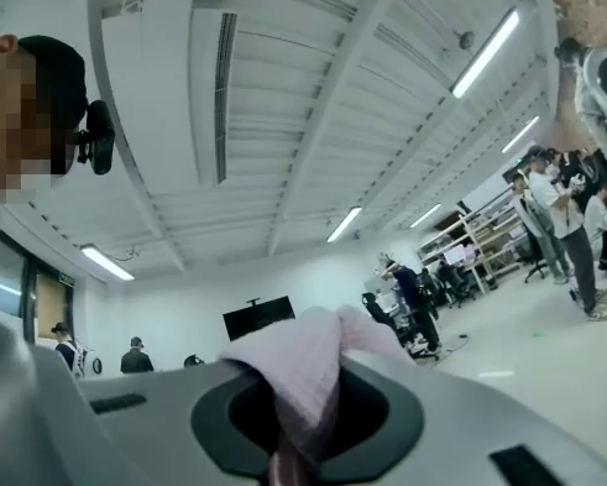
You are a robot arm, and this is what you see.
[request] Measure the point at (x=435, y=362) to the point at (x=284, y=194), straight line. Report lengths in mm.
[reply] I'd say 3089 mm.
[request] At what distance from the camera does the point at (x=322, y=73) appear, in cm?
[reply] Roughly 131.0 cm from the viewpoint.
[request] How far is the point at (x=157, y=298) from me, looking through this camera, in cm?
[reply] I'd say 299.6 cm.
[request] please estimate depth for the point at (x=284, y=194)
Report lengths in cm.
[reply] Close to 265.1 cm.
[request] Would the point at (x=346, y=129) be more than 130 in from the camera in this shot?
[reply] no
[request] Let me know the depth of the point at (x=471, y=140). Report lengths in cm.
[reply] Estimated at 252.6 cm.
